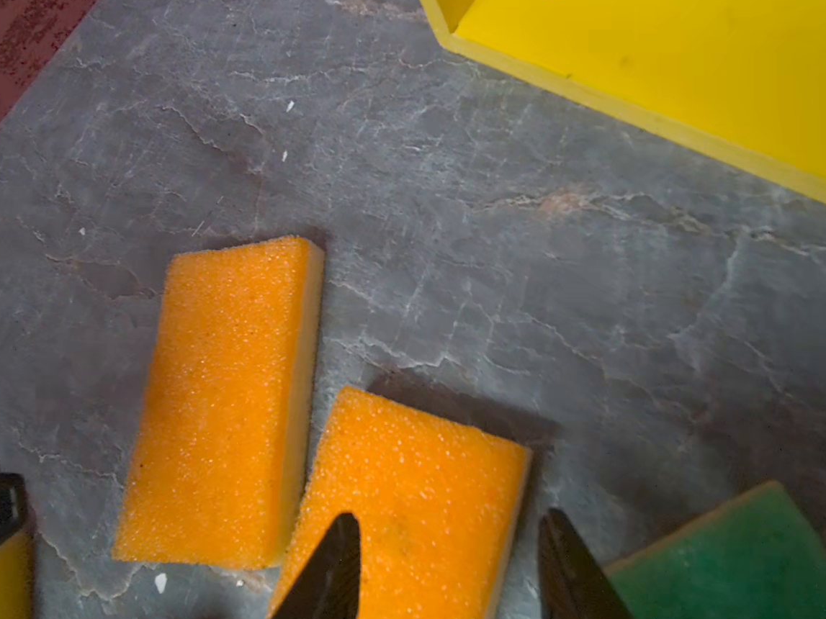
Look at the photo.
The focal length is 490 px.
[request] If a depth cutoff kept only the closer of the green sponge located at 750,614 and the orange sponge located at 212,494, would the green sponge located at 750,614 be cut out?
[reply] no
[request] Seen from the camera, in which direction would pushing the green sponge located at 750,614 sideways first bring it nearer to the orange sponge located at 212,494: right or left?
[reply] left
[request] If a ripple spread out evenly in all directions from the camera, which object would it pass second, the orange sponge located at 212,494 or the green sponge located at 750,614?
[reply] the orange sponge
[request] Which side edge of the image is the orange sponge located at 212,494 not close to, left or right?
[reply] right
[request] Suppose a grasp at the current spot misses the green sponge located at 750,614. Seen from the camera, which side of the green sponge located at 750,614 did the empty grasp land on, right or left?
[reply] left
